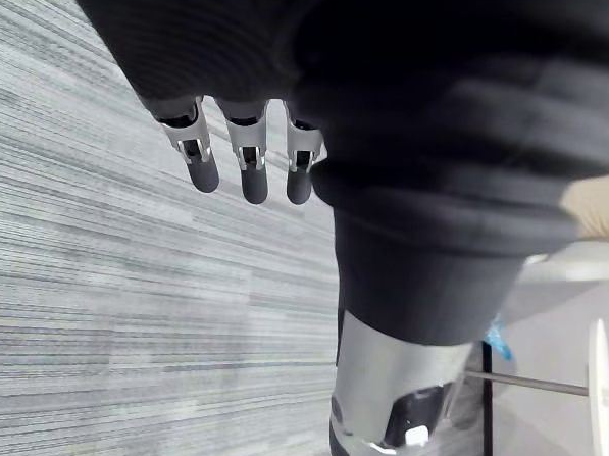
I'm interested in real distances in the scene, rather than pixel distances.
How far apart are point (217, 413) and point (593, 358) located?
4.363ft

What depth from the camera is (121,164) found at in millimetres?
539

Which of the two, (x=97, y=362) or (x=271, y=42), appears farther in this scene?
(x=97, y=362)

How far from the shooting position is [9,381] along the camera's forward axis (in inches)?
16.68

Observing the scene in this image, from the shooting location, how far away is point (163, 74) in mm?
83

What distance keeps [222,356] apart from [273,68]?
0.661 m

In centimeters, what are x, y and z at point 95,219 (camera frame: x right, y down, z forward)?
(-34.0, -1.2, 50.8)

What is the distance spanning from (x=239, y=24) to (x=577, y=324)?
222.7cm

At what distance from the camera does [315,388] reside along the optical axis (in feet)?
2.620

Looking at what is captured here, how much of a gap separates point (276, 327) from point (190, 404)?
0.237m

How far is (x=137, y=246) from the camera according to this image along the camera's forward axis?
544mm

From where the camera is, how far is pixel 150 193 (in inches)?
22.31

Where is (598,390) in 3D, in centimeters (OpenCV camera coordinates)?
(105.2, 58.0, 103.6)

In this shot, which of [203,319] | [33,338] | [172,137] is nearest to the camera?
[172,137]

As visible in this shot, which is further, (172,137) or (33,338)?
(33,338)

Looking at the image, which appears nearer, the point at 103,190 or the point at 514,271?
the point at 514,271

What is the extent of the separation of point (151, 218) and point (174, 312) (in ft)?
0.587

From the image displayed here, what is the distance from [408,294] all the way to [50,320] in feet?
1.888

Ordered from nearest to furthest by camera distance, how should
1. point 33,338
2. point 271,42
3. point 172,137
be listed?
point 271,42 → point 172,137 → point 33,338

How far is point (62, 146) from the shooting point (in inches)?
19.21

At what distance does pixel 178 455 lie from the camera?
55.3 cm

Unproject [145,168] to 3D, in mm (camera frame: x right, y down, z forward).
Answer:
(-286, -105, 564)

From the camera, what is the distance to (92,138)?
514mm
